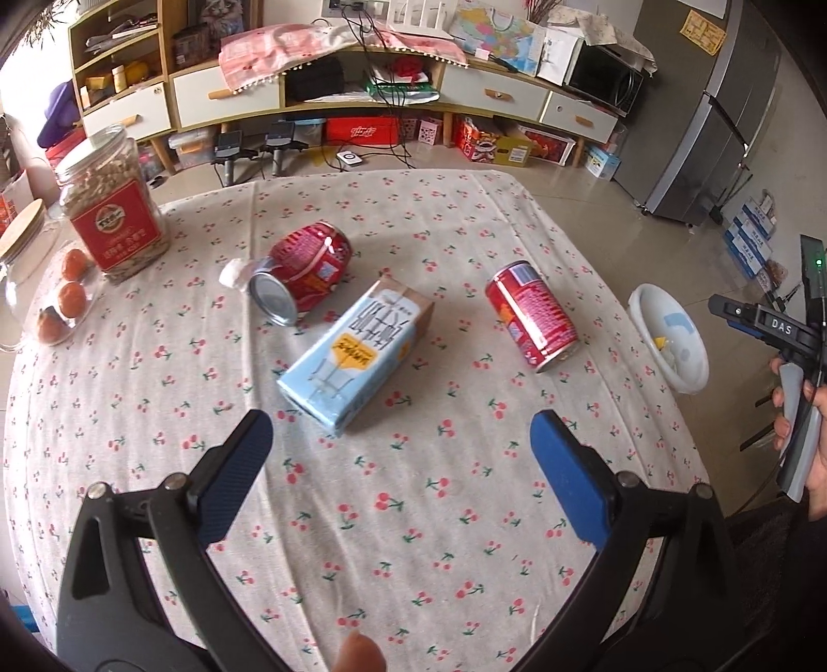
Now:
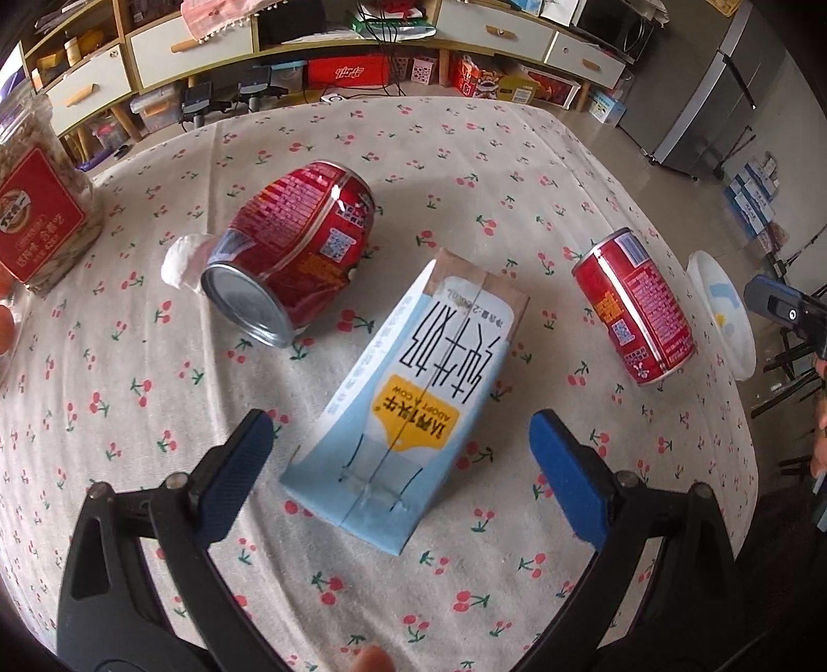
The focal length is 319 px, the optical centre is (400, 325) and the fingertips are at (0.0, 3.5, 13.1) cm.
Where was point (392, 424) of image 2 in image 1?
[340, 355]
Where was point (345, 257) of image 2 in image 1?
[330, 278]
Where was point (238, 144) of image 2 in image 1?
[270, 202]
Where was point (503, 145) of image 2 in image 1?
[457, 208]
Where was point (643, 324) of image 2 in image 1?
[528, 324]
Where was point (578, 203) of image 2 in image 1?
[510, 248]
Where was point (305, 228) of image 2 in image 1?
[309, 260]
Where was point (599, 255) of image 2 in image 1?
[497, 279]
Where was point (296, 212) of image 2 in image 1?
[305, 251]
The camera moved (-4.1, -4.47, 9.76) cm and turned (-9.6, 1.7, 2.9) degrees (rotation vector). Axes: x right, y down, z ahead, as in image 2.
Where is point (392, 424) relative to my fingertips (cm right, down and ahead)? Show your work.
Same point in image 1: (340, 355)
Lens distortion: small
With the camera's turn undone = (340, 355) rotated by (9.6, -1.7, -2.9) degrees = (331, 305)
Disparity in y = 305 - 424 = -119 px
Pixels from centre = 305 - 325 = -20 px
Depth = (focal length * move down - pixels from centre * move ahead) / disparity = (319 * (-4.47) - (-20) * 9.76) / (-119) = (-1425.93 - (-195.2)) / (-119) = -1230.73 / (-119) = 10.3 cm
Right of the camera ~ -0.3 cm
Down from the camera ~ 3.4 cm
Offset = (right, down, depth) - fingertips = (-0.3, 3.4, 10.3) - (0.0, 3.5, 13.1) = (-0.3, -0.1, -2.8) cm
Between the fingers? maybe
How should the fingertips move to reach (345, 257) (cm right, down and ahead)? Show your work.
Same point in image 1: (330, 278)
Lens distortion: small
With the camera's turn undone = (330, 278) rotated by (9.6, -1.7, -2.9) degrees = (313, 225)
Disparity in x = 313 - 345 = -32 px
Pixels from centre = 313 - 400 = -87 px
Depth = (focal length * move right - pixels from centre * move ahead) / disparity = (319 * (-4.1) - (-87) * 9.76) / (-32) = (-1307.9 - (-849.12)) / (-32) = -458.78 / (-32) = 14.3 cm
Right of the camera = (x - centre x) * depth / focal length = (345 - 400) * 14.3 / 319 = -2.5 cm
Down from the camera = (y - centre y) * depth / focal length = (257 - 325) * 14.3 / 319 = -3.0 cm
Offset = (right, down, depth) - fingertips = (-2.5, -3.0, 14.3) - (0.0, 3.5, 13.1) = (-2.5, -6.5, 1.2) cm
Between the fingers? no
